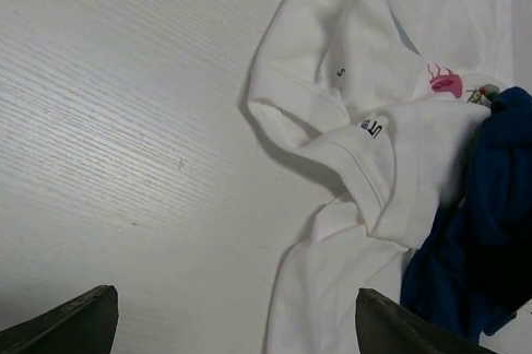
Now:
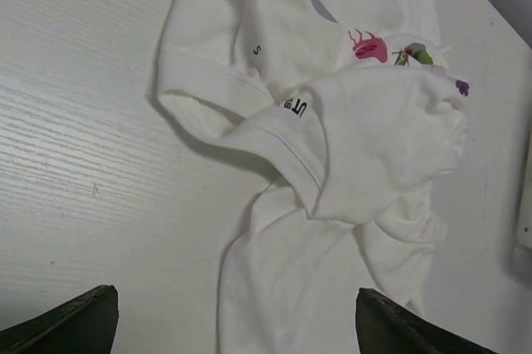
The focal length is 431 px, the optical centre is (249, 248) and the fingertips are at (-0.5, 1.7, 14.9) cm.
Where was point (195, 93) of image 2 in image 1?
[279, 104]
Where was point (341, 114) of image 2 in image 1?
[412, 141]
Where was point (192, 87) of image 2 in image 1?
[278, 99]
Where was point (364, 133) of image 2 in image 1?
[431, 162]
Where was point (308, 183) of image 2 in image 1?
[372, 201]
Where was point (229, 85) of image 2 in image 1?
[312, 101]
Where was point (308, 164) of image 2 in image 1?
[375, 184]
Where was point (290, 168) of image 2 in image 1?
[356, 185]
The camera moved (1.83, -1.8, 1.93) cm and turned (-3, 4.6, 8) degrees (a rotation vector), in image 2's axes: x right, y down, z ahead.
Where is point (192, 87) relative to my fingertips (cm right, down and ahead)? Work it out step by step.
In image 1: (278, 99)
Lens distortion: small
With the camera's turn undone = (278, 99) rotated by (3, -4.6, -8) degrees = (221, 73)
Parallax in x = 221 - 192 = 29 px
Pixels from centre = 221 - 249 = -28 px
Depth = (focal length * move right - pixels from centre * move ahead) / parallax = (431 * 1.83 - (-28) * 1.93) / 29 = (788.73 - (-54.04)) / 29 = 842.77 / 29 = 29.1 cm
Right of the camera = (x - centre x) * depth / focal length = (192 - 249) * 29.1 / 431 = -3.8 cm
Down from the camera = (y - centre y) * depth / focal length = (87 - 248) * 29.1 / 431 = -10.9 cm
Offset = (right, down, depth) - fingertips = (-3.8, -10.9, 29.1) - (-0.5, 1.7, 14.9) = (-3.3, -12.6, 14.2) cm
Would closing now pinch that exact spot? no
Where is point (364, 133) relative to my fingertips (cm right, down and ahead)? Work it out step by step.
In image 1: (431, 162)
Lens distortion: small
With the camera's turn undone = (431, 162) rotated by (3, -4.6, -8) degrees = (379, 119)
Parallax in x = 379 - 364 = 15 px
Pixels from centre = 379 - 249 = 130 px
Depth = (focal length * move right - pixels from centre * move ahead) / parallax = (431 * 1.83 - 130 * 1.93) / 15 = (788.73 - 250.9) / 15 = 537.83 / 15 = 35.9 cm
Right of the camera = (x - centre x) * depth / focal length = (364 - 249) * 35.9 / 431 = 9.6 cm
Down from the camera = (y - centre y) * depth / focal length = (133 - 248) * 35.9 / 431 = -9.6 cm
Offset = (right, down, depth) - fingertips = (9.6, -9.6, 35.9) - (-0.5, 1.7, 14.9) = (10.1, -11.3, 21.0) cm
Would closing now pinch that exact spot? no
